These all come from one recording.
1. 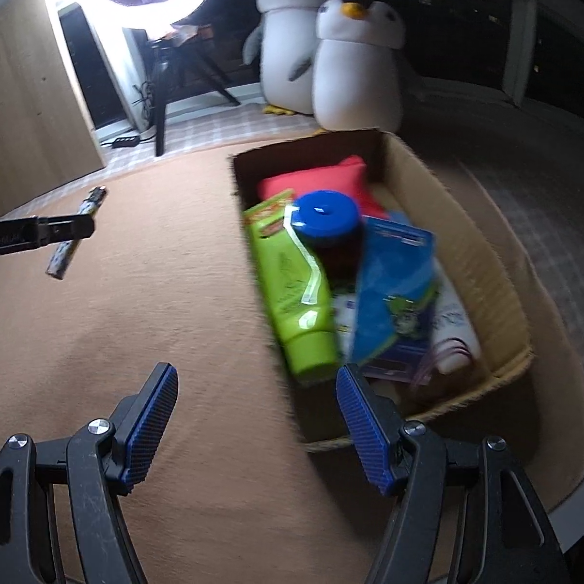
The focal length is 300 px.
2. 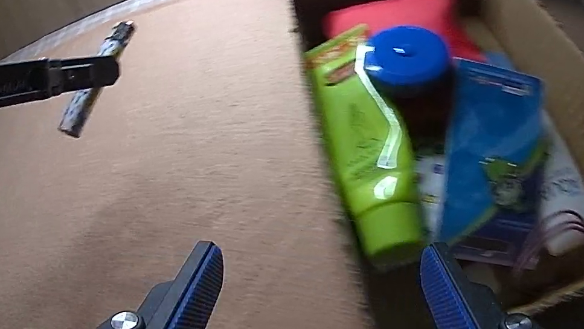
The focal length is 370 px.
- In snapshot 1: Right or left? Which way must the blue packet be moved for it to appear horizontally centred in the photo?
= left
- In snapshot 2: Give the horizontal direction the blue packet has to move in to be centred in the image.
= left
